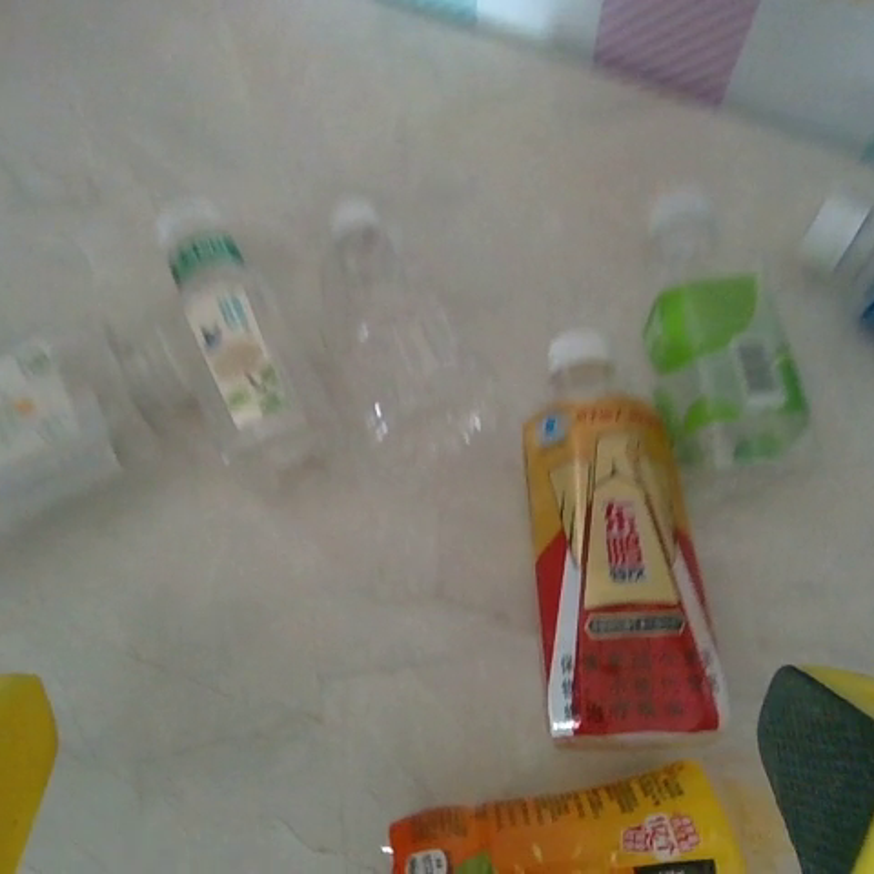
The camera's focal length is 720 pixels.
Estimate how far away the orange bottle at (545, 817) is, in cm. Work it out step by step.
Real size ~ 11.6 cm
Edges: (406, 817), (727, 817)
Size in the image = 727 - 406 = 321 px
Distance from the camera = focal length * real size / size in the image = 720 * 11.6 / 321 = 26.0 cm
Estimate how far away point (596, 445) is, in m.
0.30
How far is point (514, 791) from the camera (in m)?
0.31
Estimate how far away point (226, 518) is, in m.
0.37
